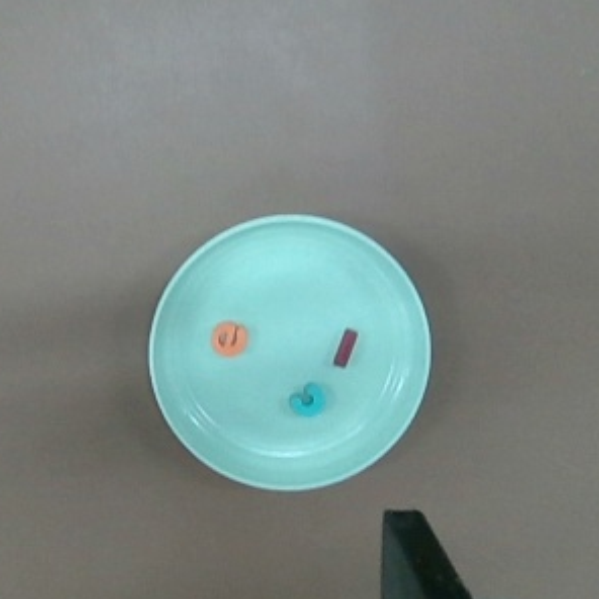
teleop here, will the green plate at 298,282 fit between the pads at 10 centimetres open? (yes/no)
no
Estimate the camera's range to the green plate at 298,282. A rough figure will do. Say it as you would aloud.
fifty-seven centimetres
